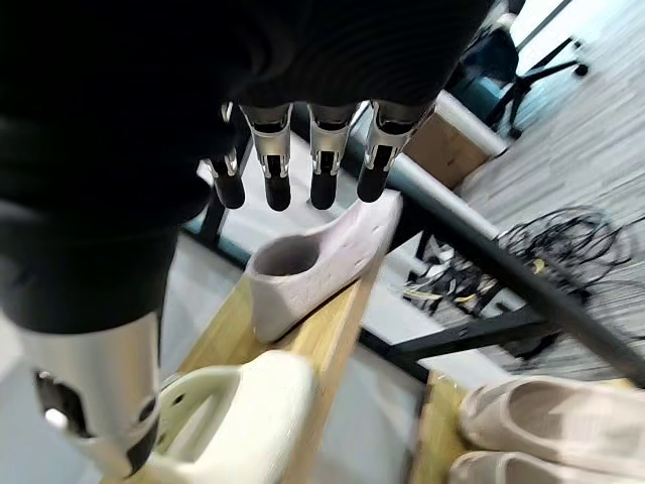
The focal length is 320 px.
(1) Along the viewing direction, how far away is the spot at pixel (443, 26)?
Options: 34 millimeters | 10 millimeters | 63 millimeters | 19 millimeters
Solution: 63 millimeters
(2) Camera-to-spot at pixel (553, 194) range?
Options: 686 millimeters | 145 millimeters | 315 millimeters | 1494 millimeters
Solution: 1494 millimeters
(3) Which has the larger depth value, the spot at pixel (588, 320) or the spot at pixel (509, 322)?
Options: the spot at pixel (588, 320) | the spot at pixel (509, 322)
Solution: the spot at pixel (509, 322)
